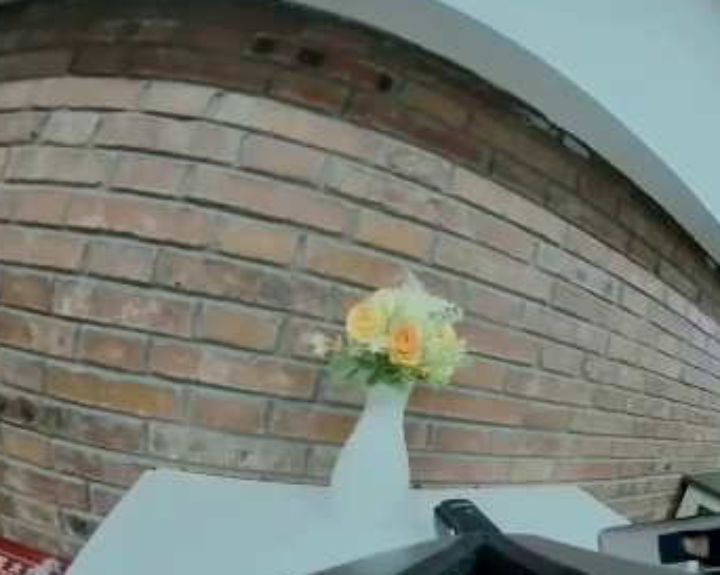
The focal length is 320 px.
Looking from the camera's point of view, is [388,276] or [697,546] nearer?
[697,546]

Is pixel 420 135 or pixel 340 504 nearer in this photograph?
pixel 340 504

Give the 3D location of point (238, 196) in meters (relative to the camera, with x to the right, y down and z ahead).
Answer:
(-0.162, -0.122, 0.455)

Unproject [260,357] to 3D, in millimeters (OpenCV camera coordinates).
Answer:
(-138, 88, 444)

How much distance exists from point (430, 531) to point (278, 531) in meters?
0.195

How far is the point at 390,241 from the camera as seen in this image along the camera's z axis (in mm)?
475

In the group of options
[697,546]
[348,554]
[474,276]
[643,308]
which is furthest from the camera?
[643,308]

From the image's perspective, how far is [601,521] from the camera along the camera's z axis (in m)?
0.336

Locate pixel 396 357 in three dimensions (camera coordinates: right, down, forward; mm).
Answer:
(32, 63, 292)

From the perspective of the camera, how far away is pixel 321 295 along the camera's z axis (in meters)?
0.458

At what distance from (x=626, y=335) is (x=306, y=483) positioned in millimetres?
693

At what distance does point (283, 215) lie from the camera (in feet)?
1.510

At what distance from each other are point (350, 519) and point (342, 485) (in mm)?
46

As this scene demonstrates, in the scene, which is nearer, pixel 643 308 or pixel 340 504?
pixel 340 504

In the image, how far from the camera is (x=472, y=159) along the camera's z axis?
0.496 metres

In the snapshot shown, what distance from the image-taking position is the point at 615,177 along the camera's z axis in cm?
53.5

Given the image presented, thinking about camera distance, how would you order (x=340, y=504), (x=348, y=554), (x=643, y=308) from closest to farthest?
(x=348, y=554) < (x=340, y=504) < (x=643, y=308)

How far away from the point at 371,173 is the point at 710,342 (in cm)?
103.8

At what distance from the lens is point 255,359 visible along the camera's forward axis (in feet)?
1.454

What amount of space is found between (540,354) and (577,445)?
0.239 m

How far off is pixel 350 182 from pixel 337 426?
1.134 feet

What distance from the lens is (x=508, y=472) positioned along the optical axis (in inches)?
18.40

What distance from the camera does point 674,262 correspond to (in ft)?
1.811
